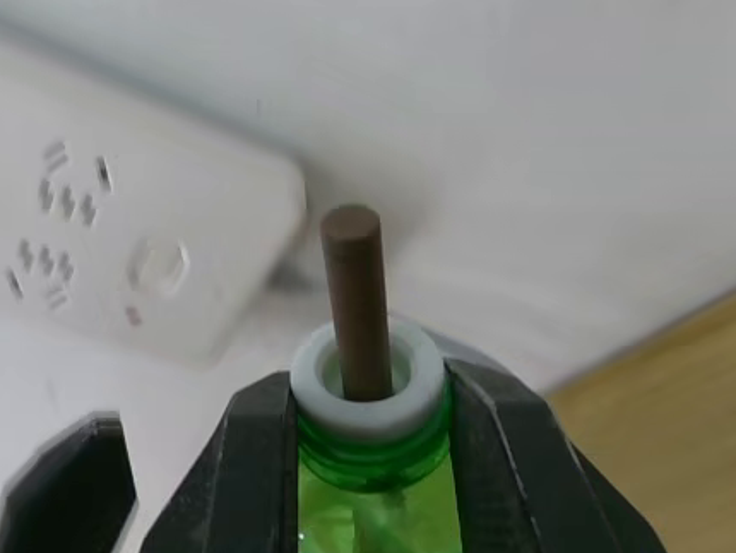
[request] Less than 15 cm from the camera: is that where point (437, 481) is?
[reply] yes
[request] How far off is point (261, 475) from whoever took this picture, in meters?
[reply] 0.070 m
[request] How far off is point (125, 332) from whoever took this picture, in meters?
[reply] 0.213 m
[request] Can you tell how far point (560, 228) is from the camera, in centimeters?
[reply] 25.4 cm
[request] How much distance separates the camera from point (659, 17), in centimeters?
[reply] 19.9 cm
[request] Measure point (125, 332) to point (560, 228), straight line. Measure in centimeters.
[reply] 15.9 cm
